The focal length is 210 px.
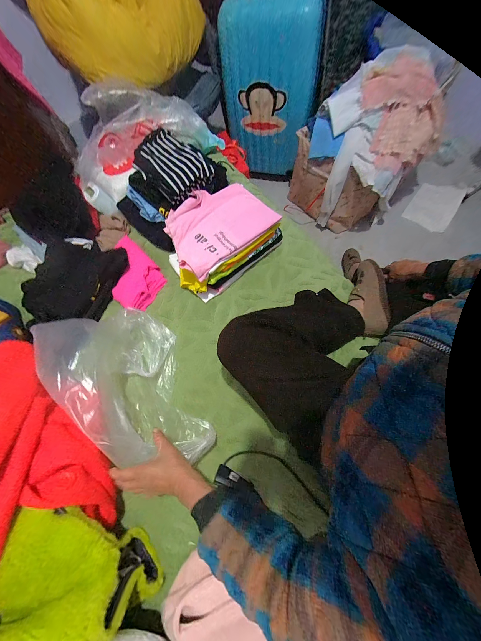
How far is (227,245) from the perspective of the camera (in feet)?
1.776

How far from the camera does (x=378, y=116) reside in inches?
29.78

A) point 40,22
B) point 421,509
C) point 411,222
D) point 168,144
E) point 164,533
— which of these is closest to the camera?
point 421,509

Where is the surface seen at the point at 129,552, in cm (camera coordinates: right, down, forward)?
(-22.8, 47.6, 43.8)

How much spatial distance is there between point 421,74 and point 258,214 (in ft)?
2.579

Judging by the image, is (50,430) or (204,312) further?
(204,312)

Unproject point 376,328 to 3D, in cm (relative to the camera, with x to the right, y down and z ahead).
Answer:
(34.4, 2.1, 54.0)

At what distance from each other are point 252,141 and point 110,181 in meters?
0.800

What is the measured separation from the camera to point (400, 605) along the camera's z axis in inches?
4.87

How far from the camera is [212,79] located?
0.943 m

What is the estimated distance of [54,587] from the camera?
1.084 feet

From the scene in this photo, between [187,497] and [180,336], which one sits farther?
[180,336]

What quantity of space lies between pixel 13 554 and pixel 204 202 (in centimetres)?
77.8

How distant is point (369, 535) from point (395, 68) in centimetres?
120.8

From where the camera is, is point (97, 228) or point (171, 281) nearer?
point (171, 281)

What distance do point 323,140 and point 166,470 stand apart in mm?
1176

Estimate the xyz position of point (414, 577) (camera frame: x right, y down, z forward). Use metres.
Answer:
(0.101, 0.150, 0.124)

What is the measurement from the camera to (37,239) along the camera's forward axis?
0.691 metres

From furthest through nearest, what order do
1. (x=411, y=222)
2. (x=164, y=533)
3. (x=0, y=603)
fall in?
(x=411, y=222) → (x=164, y=533) → (x=0, y=603)

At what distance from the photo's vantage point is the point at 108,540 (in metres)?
0.371

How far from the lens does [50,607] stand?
0.313 m

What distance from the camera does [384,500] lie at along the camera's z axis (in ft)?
0.504

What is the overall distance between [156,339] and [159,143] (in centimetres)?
56.0
